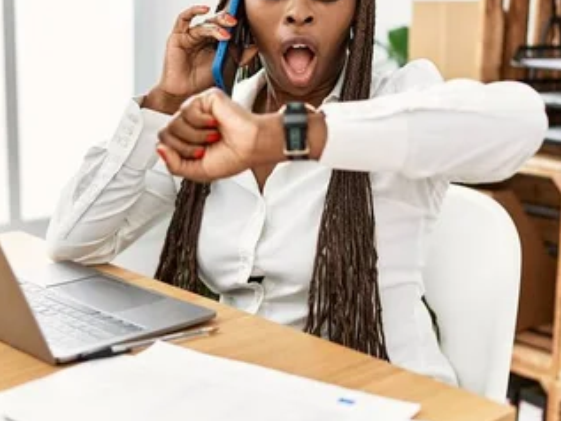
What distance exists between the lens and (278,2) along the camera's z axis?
130 centimetres

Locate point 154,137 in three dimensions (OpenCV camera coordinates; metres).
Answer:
(-0.17, -0.10, 1.40)

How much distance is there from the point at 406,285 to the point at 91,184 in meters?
0.46

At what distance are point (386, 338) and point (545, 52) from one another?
1.03m

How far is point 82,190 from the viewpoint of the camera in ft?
4.65

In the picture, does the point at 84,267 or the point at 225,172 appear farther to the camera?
the point at 84,267

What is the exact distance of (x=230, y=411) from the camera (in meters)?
0.85

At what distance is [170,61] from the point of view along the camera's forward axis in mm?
1403

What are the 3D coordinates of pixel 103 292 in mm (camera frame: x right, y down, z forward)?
(-215, 100, 1223)

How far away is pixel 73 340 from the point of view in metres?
1.03

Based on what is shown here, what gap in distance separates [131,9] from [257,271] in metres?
2.00

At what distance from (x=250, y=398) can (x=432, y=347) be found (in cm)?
48

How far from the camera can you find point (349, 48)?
134 cm

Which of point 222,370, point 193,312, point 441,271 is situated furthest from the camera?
point 441,271

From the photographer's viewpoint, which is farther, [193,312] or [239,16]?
[239,16]

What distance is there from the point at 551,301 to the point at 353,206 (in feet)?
3.31

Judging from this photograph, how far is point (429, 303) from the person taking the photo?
1.36m

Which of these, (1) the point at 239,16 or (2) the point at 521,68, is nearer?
(1) the point at 239,16

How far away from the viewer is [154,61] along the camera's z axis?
3207 mm

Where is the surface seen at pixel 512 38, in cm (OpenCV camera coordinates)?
(48, -36, 209)

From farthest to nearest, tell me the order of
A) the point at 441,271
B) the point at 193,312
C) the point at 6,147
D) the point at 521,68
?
the point at 6,147, the point at 521,68, the point at 441,271, the point at 193,312

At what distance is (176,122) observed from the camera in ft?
3.53

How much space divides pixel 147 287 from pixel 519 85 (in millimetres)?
517
